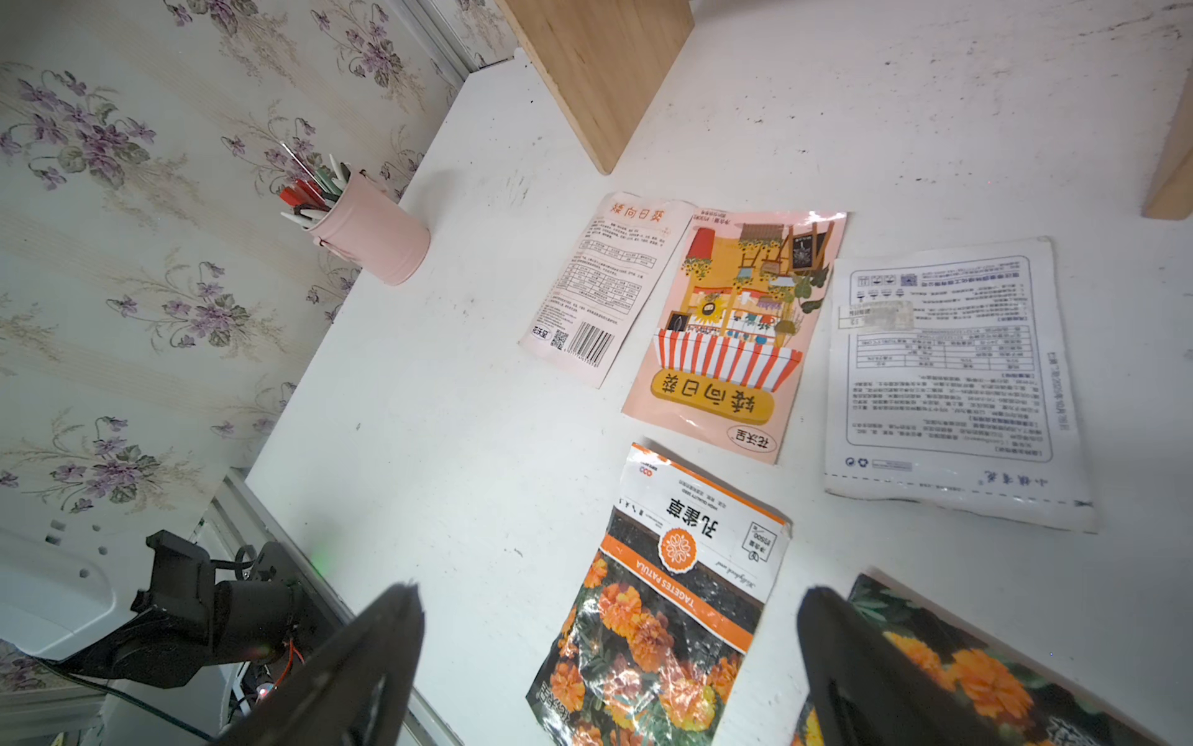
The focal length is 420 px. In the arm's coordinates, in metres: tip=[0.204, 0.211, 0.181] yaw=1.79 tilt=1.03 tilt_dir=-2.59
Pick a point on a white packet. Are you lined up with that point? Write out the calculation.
White packet: pixel (627, 242)
Spot straight below the gripper: (755, 607)
Offset right in the picture: about -0.070 m
Offset up in the picture: about 0.279 m
Picture right, in the arm's axes = (cos(yaw), sin(yaw)) = (cos(1.79), sin(1.79)) = (-0.217, 0.976)
Picture up, in the arm's axes = (-sin(yaw), cos(yaw)) = (-0.976, -0.217)
Move = offset right * picture right + offset up * picture up = -0.070 * (-0.217, 0.976) + 0.279 * (-0.976, -0.217) = (-0.257, -0.129) m
New position = tip + move = (0.204, 0.211) + (-0.257, -0.129) = (-0.053, 0.082) m
Length of the move = sqrt((-0.257)^2 + (-0.129)^2) = 0.288 m
Lined up (within 0.02 m)? 0.288 >= 0.02, so no
